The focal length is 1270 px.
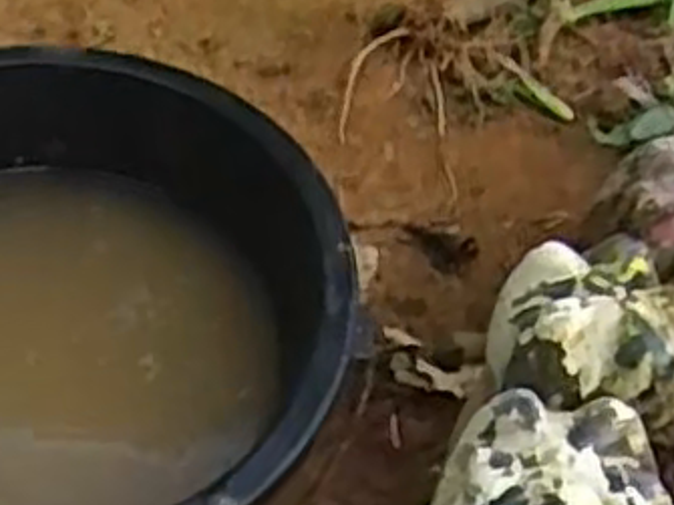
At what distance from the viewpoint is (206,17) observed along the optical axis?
102.7 centimetres

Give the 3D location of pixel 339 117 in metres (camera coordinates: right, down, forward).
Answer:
(0.001, -0.100, 0.941)

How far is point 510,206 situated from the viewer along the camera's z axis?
34.91 inches

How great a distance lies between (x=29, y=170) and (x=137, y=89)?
0.255ft

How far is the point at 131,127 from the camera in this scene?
611mm

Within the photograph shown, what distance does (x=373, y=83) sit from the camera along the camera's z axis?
96.4 centimetres

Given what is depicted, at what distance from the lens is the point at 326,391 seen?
1.622ft

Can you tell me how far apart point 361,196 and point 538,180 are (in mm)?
127

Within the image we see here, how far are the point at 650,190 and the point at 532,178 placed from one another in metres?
0.30

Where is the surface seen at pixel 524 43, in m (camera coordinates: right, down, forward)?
(0.142, -0.160, 0.983)

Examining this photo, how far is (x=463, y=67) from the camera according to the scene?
3.187 feet

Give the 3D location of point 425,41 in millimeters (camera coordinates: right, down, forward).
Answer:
(67, -161, 976)

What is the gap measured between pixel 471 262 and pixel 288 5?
0.31 m

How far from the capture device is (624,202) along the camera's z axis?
2.020 feet

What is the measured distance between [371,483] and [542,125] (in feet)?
1.19

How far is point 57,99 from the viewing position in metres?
0.61

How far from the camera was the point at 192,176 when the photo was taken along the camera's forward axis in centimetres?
61.2
